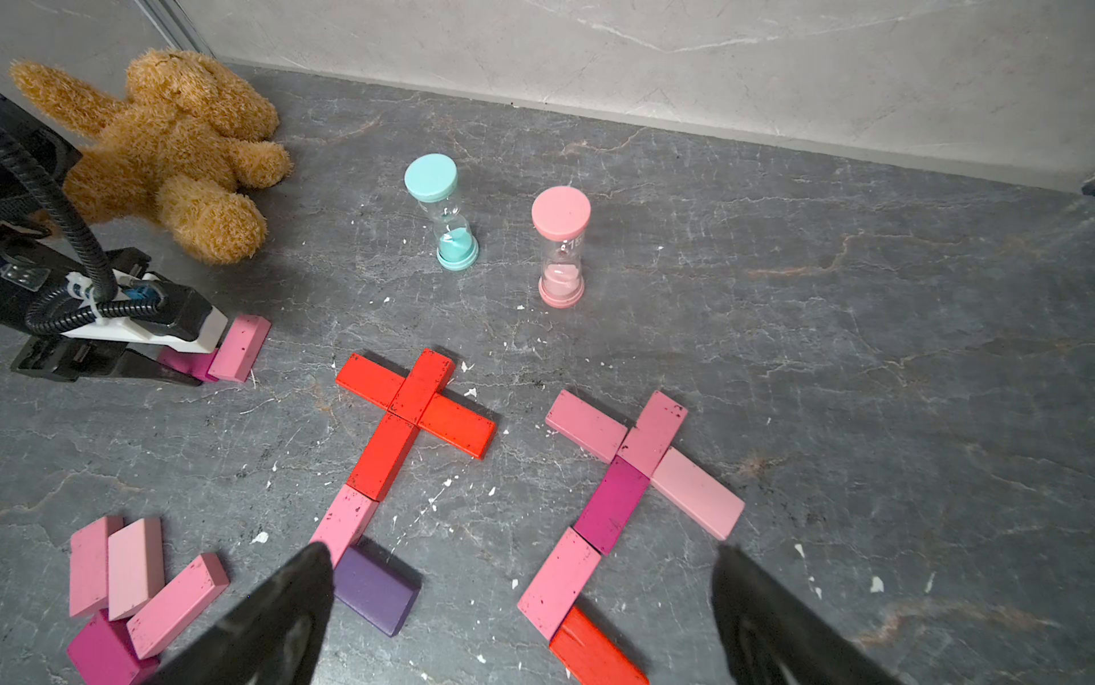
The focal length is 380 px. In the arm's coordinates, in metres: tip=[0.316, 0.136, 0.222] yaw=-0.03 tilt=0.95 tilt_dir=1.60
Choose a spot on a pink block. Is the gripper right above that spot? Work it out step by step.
Pink block: at (560, 579)
Spot straight below the gripper: (552, 560)
Gap right in the image ≈ 0.006 m
Gap up in the image ≈ -0.010 m
Image right, in the arm's axes = (cos(yaw), sin(yaw)) = (cos(-0.03), sin(-0.03)) = (1.000, -0.030)
Image up, in the arm's axes = (-sin(yaw), cos(yaw)) = (0.030, 1.000)
Move = gap right × image right + gap up × image up = 0.006 × (1.000, -0.030) + (-0.010) × (0.030, 1.000) = (0.006, -0.010) m
New position = tip + move = (0.316, 0.136) + (0.006, -0.010) = (0.322, 0.126) m
Length of the move = √(0.006² + (-0.010)²) = 0.012 m
Lined up (within 0.02 m)? 0.012 < 0.02, so yes
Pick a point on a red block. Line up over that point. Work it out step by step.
Red block: at (450, 422)
Spot straight below the gripper: (552, 560)
Gap right in the image ≈ -0.081 m
Gap up in the image ≈ 0.094 m
Image right, in the arm's axes = (cos(yaw), sin(yaw)) = (cos(-0.03), sin(-0.03)) = (1.000, -0.030)
Image up, in the arm's axes = (-sin(yaw), cos(yaw)) = (0.030, 1.000)
Move = gap right × image right + gap up × image up = -0.081 × (1.000, -0.030) + 0.094 × (0.030, 1.000) = (-0.078, 0.096) m
New position = tip + move = (0.316, 0.136) + (-0.078, 0.096) = (0.238, 0.232) m
Length of the move = √((-0.078)² + 0.096²) = 0.124 m
Lined up to begin with (within 0.02 m)? 0.124 ≥ 0.02, so no
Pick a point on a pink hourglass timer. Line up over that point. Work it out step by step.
Pink hourglass timer: at (560, 208)
Spot straight below the gripper: (552, 560)
Gap right in the image ≈ 0.013 m
Gap up in the image ≈ 0.218 m
Image right, in the arm's axes = (cos(yaw), sin(yaw)) = (cos(-0.03), sin(-0.03)) = (1.000, -0.030)
Image up, in the arm's axes = (-sin(yaw), cos(yaw)) = (0.030, 1.000)
Move = gap right × image right + gap up × image up = 0.013 × (1.000, -0.030) + 0.218 × (0.030, 1.000) = (0.020, 0.218) m
New position = tip + move = (0.316, 0.136) + (0.020, 0.218) = (0.336, 0.354) m
Length of the move = √(0.020² + 0.218²) = 0.219 m
Lined up to begin with (within 0.02 m)? 0.219 ≥ 0.02, so no
